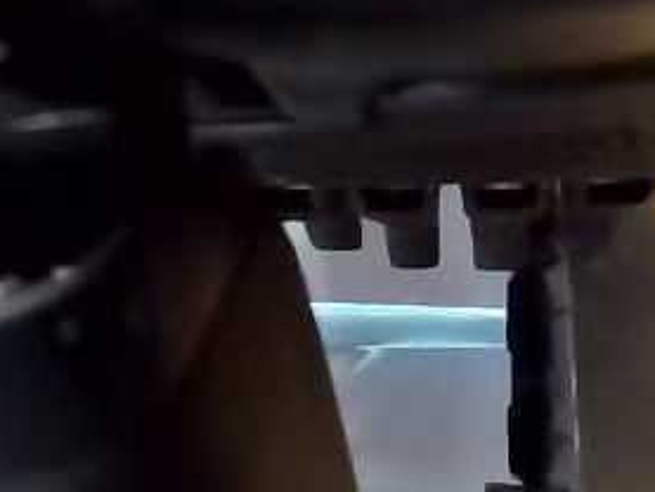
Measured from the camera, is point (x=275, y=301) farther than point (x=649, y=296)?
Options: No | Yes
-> No
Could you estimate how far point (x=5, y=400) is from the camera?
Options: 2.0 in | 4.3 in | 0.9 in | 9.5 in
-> 2.0 in
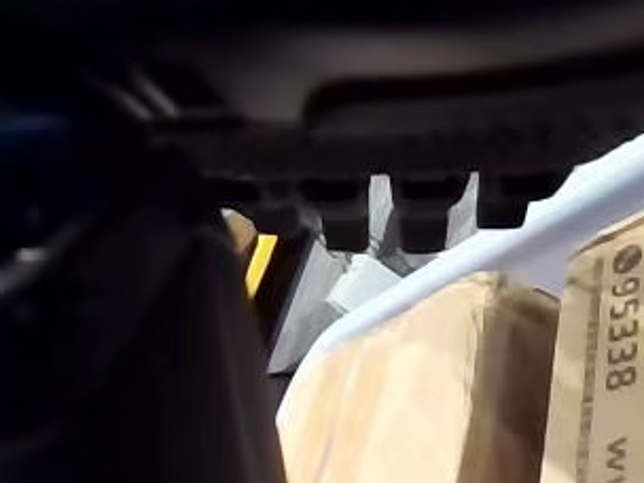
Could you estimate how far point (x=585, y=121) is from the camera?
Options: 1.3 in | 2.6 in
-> 2.6 in
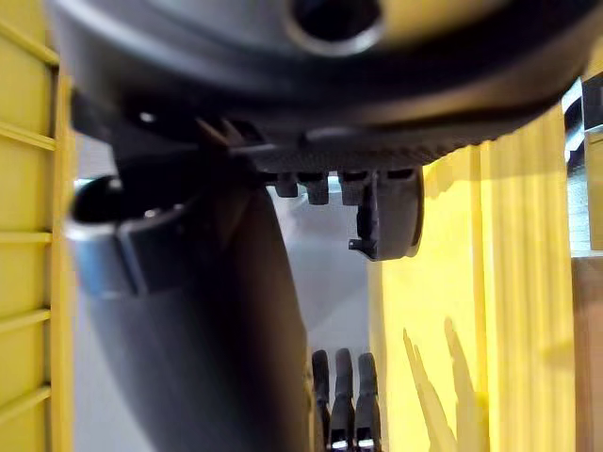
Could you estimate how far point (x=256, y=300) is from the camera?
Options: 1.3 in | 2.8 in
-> 2.8 in
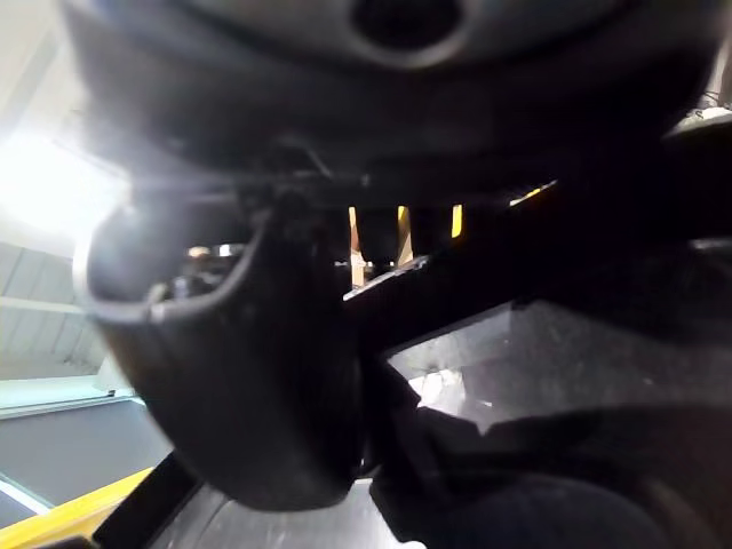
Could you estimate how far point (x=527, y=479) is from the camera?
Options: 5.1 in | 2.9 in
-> 2.9 in
